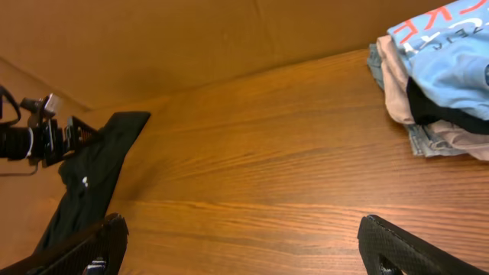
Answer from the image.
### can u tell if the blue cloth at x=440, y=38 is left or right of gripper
Right.

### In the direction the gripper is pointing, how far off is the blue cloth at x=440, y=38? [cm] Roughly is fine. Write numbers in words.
Thirty-two centimetres.

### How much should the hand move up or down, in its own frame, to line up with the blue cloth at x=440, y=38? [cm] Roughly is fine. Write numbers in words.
Five centimetres up.

